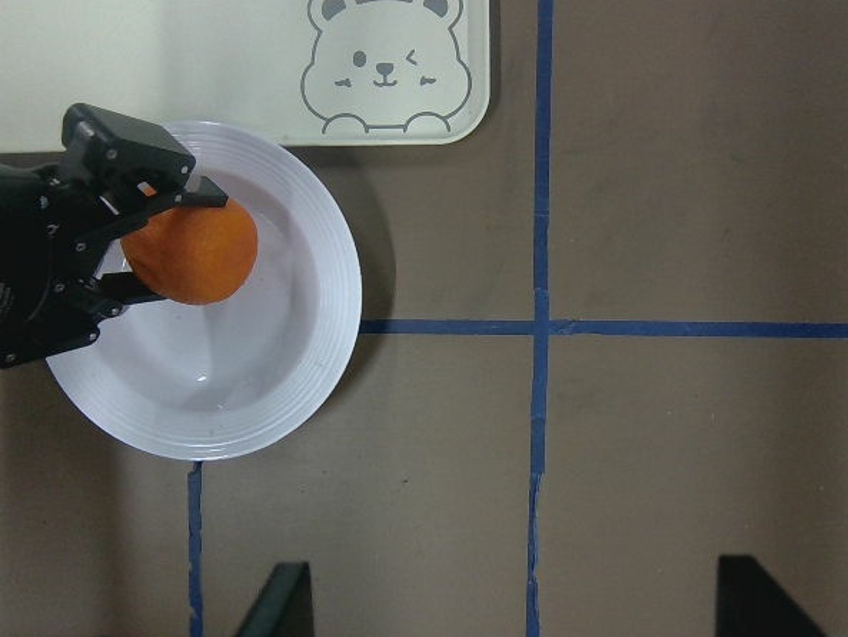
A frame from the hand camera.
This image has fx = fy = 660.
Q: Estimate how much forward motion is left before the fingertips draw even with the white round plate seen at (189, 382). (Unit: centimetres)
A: The approach-axis offset between the TCP and the white round plate is 30.2 centimetres.
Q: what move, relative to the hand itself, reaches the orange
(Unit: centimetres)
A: I can touch the orange with my fingertips by moving 16.6 centimetres left, 8.2 centimetres up and 22.6 centimetres forward.
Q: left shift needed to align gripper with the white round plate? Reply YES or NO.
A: YES
